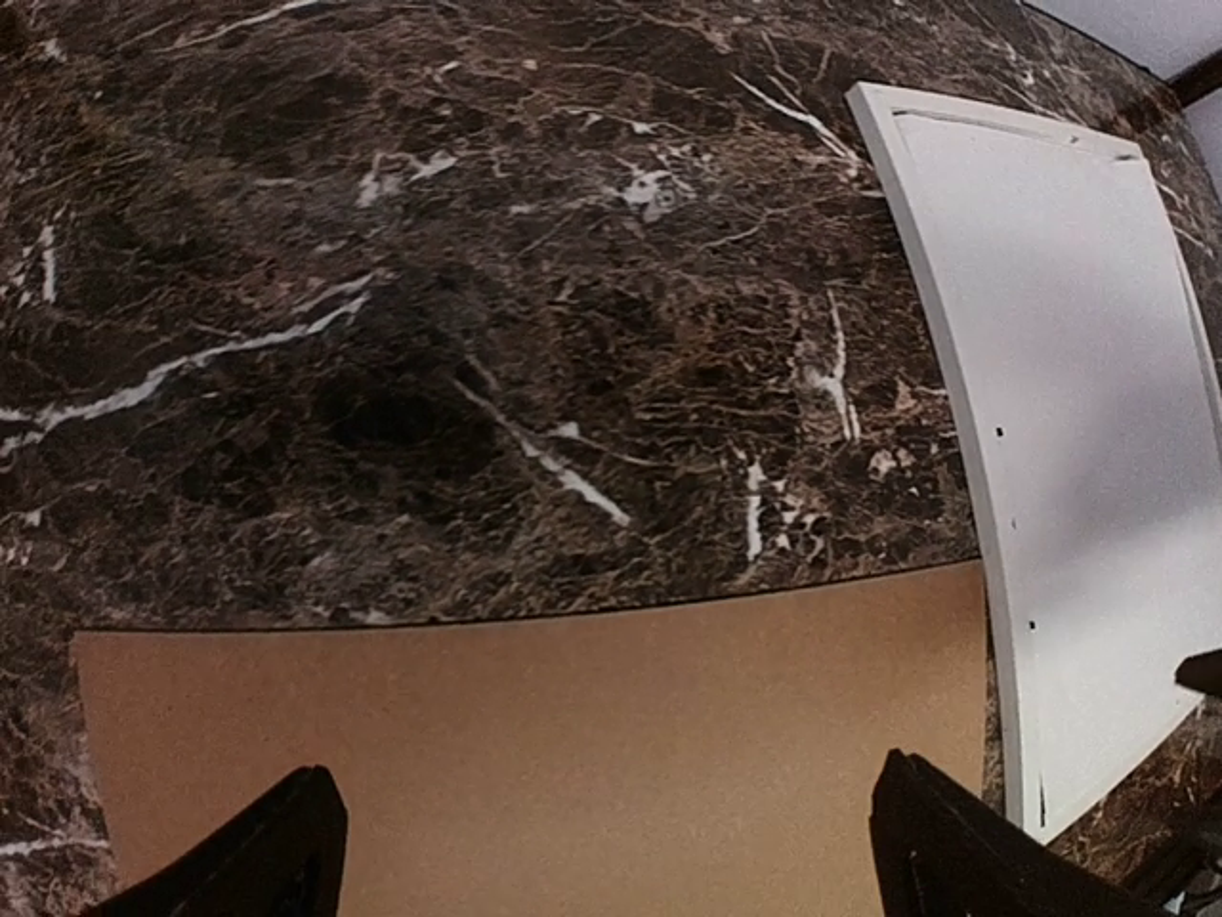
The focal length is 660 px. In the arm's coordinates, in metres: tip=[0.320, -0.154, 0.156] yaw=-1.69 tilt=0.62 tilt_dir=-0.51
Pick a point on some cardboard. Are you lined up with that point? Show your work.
Cardboard: at (676, 763)
Spot straight below the gripper: (504, 667)
Offset right in the picture ≈ 0.066 m
Offset up in the picture ≈ -0.044 m
Picture right, in the arm's axes = (cos(yaw), sin(yaw)) = (cos(-1.69), sin(-1.69)) = (-0.119, -0.993)
Picture up, in the arm's axes = (-sin(yaw), cos(yaw)) = (0.993, -0.119)
Move = offset right × picture right + offset up × picture up = 0.066 × (-0.119, -0.993) + (-0.044) × (0.993, -0.119) = (-0.052, -0.060) m
New position = tip + move = (0.320, -0.154) + (-0.052, -0.060) = (0.268, -0.214) m
Length of the move = √((-0.052)² + (-0.060)²) = 0.079 m
Lined up (within 0.02 m)? 0.079 ≥ 0.02, so no
